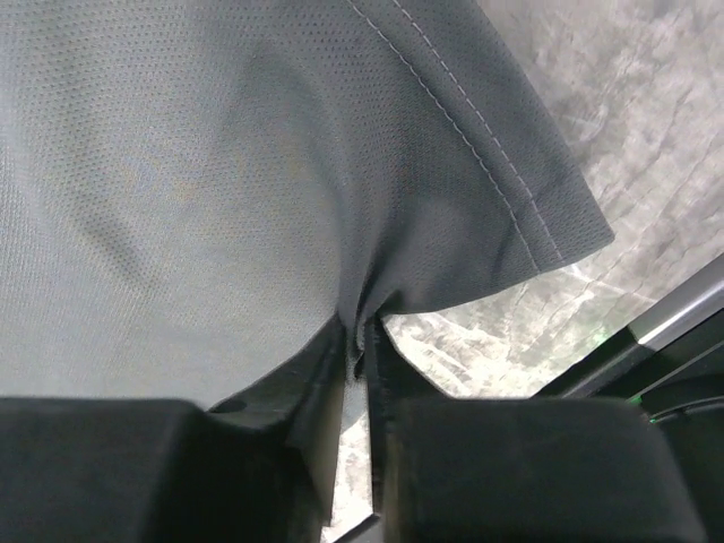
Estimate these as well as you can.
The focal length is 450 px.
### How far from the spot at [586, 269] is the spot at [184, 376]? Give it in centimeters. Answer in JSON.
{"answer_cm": 14.8}

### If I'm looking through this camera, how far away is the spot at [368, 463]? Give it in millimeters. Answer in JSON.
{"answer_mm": 213}

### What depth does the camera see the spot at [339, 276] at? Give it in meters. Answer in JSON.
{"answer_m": 0.139}

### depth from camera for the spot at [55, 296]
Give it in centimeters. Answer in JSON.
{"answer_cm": 14.3}

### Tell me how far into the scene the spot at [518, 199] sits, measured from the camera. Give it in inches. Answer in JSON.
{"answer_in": 4.6}

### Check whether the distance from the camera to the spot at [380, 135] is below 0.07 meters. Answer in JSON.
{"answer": false}

